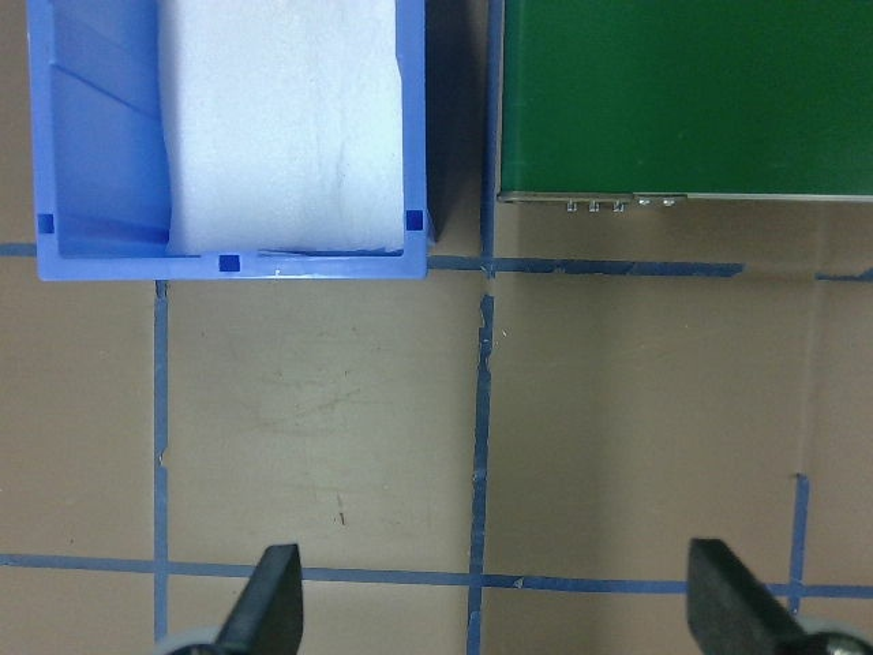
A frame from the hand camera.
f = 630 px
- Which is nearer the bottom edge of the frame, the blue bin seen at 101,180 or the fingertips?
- The fingertips
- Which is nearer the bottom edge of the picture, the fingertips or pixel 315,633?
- Pixel 315,633
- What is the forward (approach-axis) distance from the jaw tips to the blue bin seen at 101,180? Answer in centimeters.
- 21.5 cm
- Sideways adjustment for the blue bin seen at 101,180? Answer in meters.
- Left: 0.208 m
